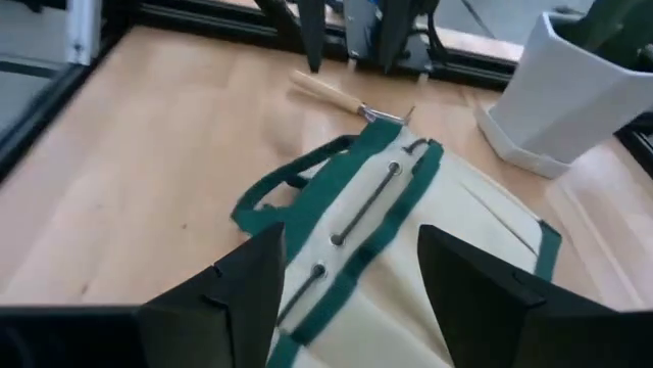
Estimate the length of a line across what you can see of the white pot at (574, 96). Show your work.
Actual span ≈ 13.5 cm
Edges: (519, 165), (597, 57)
Span in pixels = sqrt((597 - 519)^2 + (165 - 57)^2) = 133 px
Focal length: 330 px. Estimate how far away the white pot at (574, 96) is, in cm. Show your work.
Distance = focal length * actual span / span in pixels = 330 * 13.5 / 133 = 33.5 cm
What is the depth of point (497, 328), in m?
0.066
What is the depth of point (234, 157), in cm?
32.1
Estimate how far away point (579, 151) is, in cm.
37.2
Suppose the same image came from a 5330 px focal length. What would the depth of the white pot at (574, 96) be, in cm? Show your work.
Distance = focal length * actual span / span in pixels = 5330 * 13.5 / 133 = 541.0 cm
